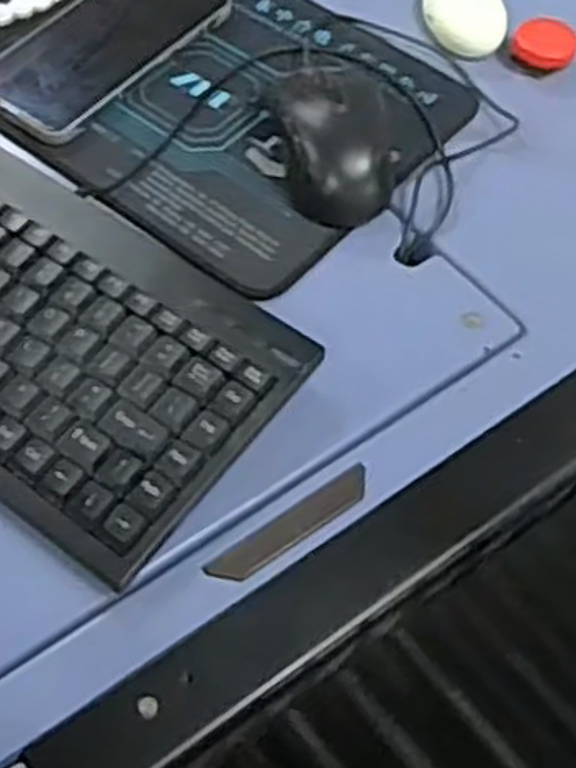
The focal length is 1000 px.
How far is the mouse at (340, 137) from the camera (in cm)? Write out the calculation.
Edges: (334, 67), (334, 227)
Real size ≈ 8.6 cm
Size in pixels = 227 − 67 = 160 px
Depth = focal length × real size ÷ size in pixels = 1000 × 8.6 ÷ 160 = 53.8 cm
